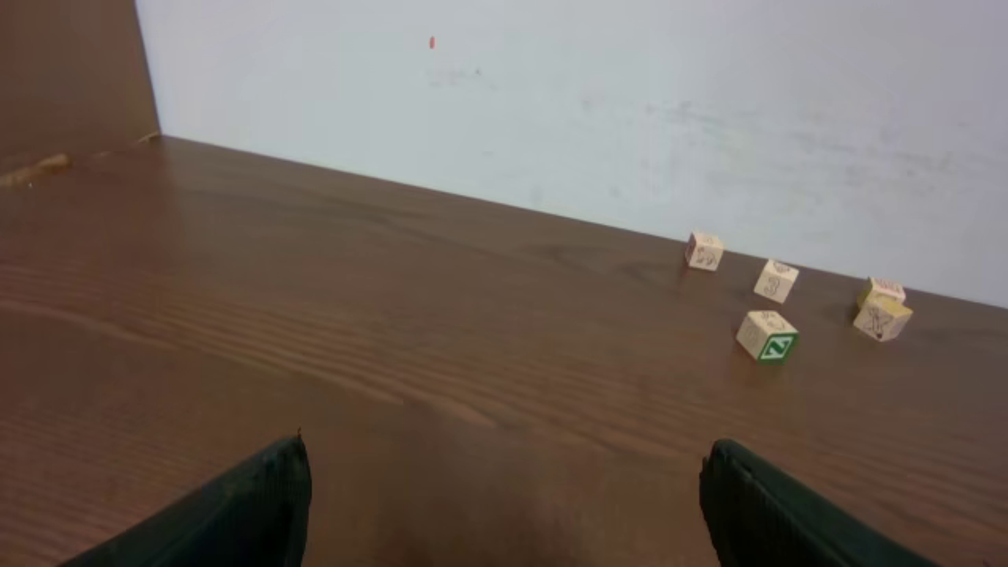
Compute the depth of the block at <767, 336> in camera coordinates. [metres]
0.412 m.
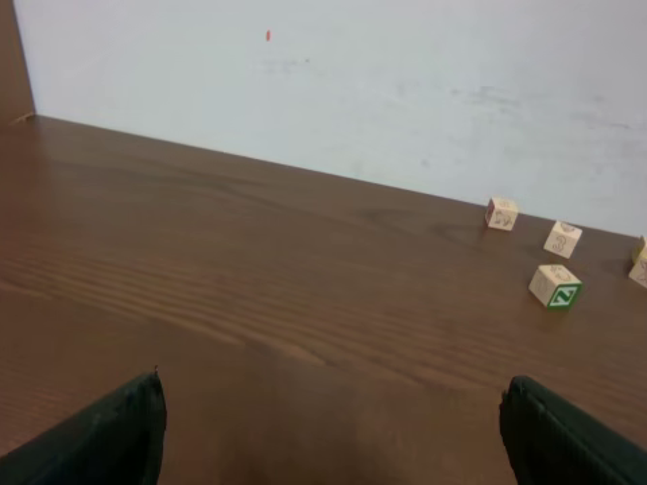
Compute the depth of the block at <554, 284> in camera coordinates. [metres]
0.415 m.
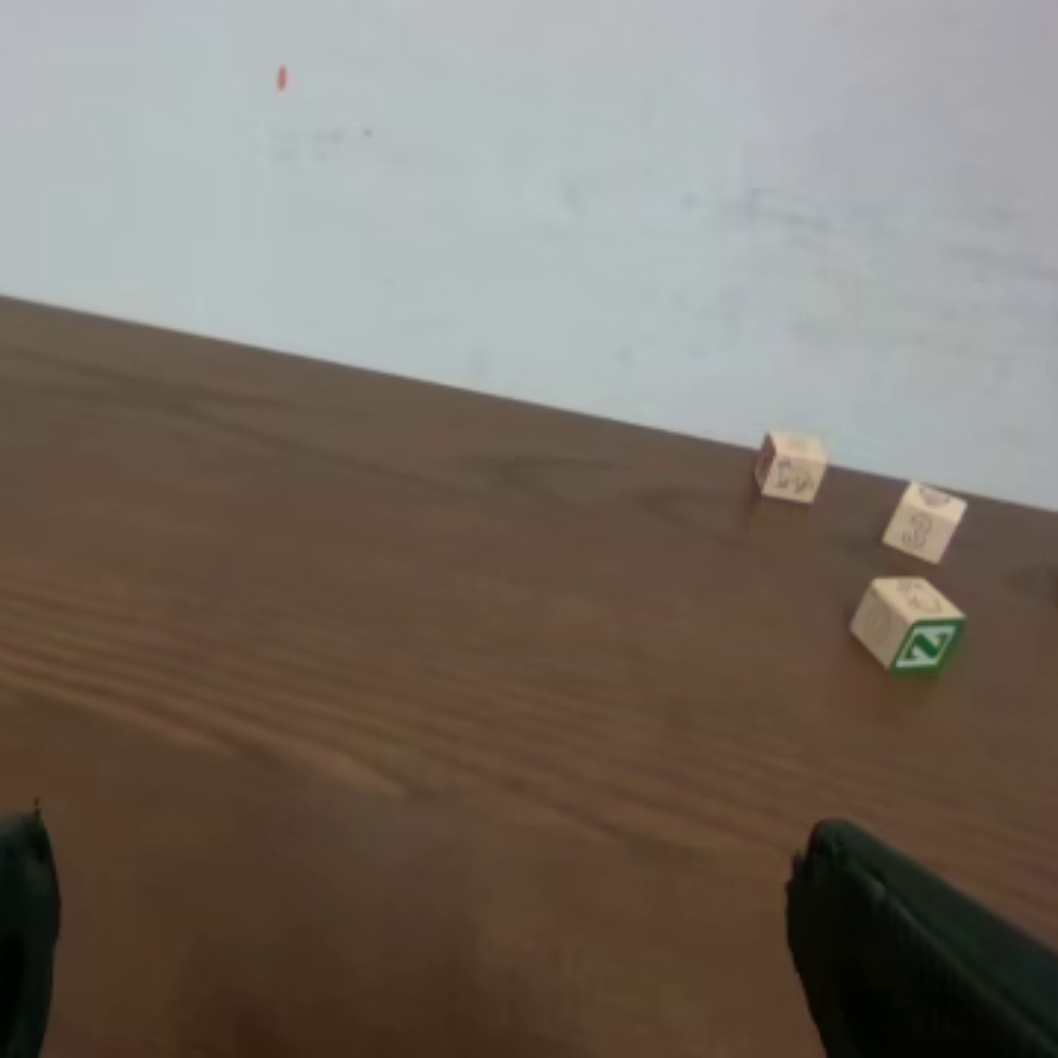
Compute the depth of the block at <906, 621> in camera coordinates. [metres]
0.415 m.
